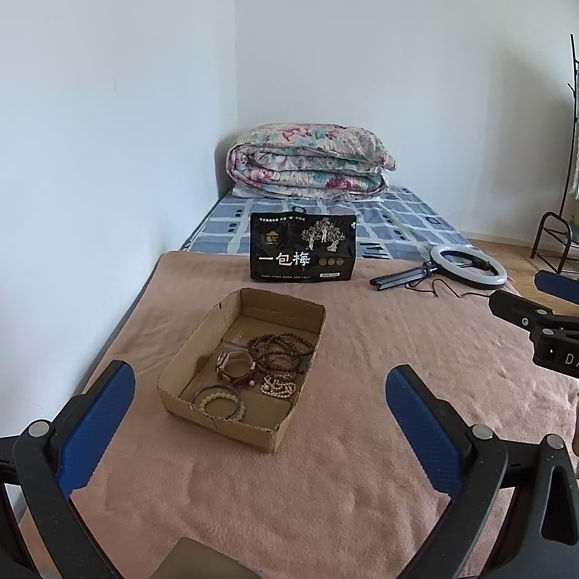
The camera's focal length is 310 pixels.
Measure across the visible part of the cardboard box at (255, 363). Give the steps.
Real size ≈ 18.1 cm
Endpoints: (190, 336), (303, 383)
Size in the image = √((303 − 190)² + (383 − 336)²) = 122 px
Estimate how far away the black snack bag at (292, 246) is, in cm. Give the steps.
Real size ≈ 23.2 cm
Endpoints: (250, 246), (355, 246)
Size in the image = 355 − 250 = 105 px
Distance = focal length × real size ÷ size in the image = 310 × 23.2 ÷ 105 = 68.5 cm
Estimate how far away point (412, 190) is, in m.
1.650
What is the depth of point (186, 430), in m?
0.359
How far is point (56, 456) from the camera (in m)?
0.061
